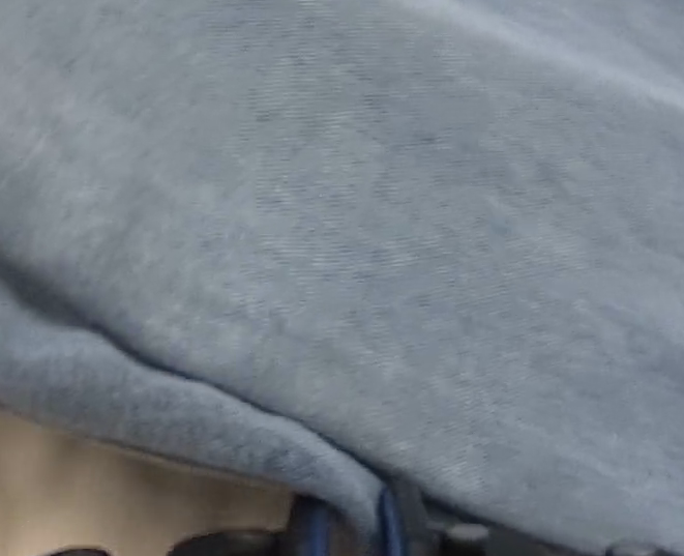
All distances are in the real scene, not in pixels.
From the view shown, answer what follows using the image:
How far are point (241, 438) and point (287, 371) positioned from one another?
0.050 ft

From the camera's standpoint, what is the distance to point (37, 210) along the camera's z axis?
12.2 cm

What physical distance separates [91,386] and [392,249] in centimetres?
6.6

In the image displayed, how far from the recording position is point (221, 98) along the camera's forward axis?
145 mm

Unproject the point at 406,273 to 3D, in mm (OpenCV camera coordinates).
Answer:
(13, -1, 153)

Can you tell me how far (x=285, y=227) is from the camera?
14.4 cm

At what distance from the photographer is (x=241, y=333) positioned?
0.132m

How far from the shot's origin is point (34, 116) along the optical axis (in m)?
0.125

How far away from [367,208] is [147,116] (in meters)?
0.048

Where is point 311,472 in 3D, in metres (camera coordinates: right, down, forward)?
(-0.005, 0.032, 0.125)

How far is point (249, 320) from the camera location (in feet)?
0.439

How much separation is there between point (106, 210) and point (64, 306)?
1.8 cm

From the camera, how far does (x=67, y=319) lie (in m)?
0.125

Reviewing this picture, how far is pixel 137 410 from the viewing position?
0.122 m

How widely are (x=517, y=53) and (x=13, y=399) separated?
0.474ft

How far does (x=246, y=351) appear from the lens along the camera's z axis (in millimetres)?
131

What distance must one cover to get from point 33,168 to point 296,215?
5.0cm

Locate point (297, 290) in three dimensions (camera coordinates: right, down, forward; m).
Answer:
(-0.008, 0.002, 0.140)
